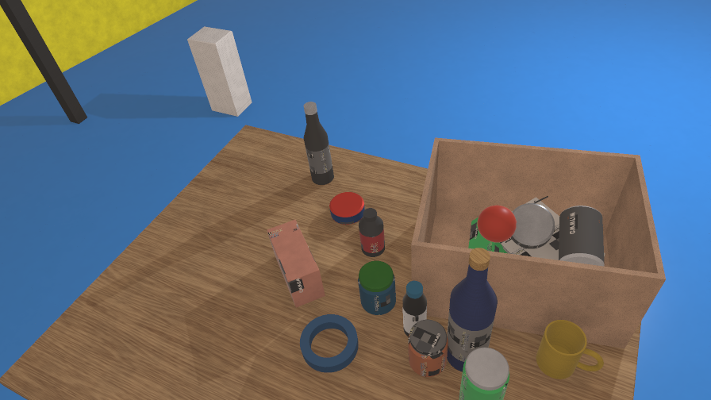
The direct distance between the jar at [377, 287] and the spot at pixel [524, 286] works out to 26.9 cm.
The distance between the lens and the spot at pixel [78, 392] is 97.3 cm.
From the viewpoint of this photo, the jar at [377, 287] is 96.7 cm away.
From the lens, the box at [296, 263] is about 103.0 cm away.
